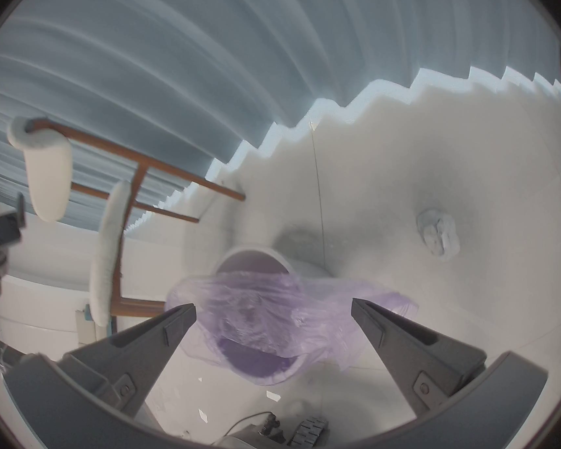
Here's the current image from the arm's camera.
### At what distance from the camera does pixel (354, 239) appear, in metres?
0.415 metres.

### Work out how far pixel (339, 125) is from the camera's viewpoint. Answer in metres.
0.506 metres.

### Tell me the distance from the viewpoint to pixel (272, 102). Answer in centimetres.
46.3 centimetres.

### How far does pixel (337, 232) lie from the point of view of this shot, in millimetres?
442 millimetres.

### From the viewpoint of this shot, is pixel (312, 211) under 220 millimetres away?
Nope.

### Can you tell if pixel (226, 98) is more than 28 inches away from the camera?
Nope.

